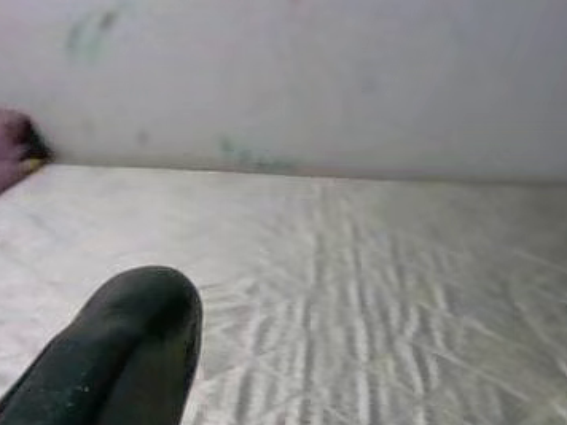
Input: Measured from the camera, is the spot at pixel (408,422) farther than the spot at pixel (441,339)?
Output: no
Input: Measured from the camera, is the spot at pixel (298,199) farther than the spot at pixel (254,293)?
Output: yes
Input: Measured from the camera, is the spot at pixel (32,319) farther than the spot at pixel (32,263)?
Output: no
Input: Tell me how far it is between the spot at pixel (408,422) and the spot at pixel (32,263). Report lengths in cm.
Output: 64.1cm
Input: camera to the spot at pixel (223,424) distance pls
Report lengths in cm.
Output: 67.7cm
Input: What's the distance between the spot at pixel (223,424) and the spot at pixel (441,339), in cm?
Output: 31.6cm
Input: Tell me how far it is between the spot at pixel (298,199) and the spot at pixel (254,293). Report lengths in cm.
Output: 39.0cm
